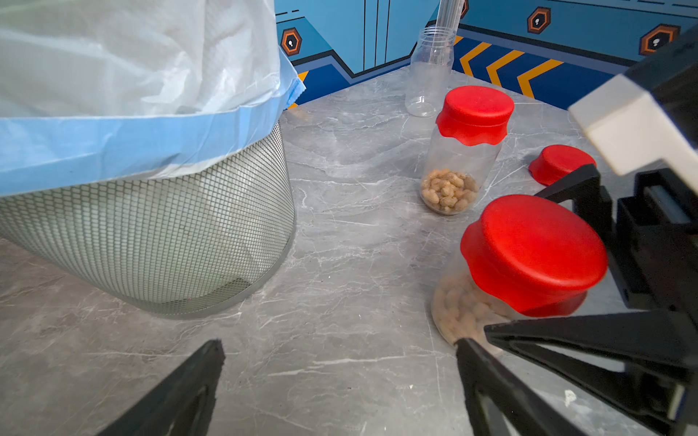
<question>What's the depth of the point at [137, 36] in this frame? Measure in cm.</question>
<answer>9.4 cm</answer>
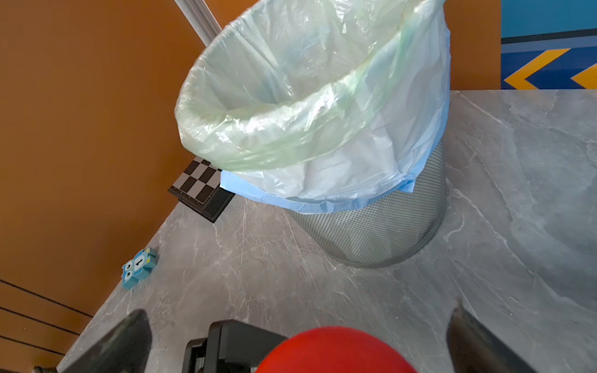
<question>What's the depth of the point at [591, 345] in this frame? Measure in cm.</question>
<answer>28.5 cm</answer>
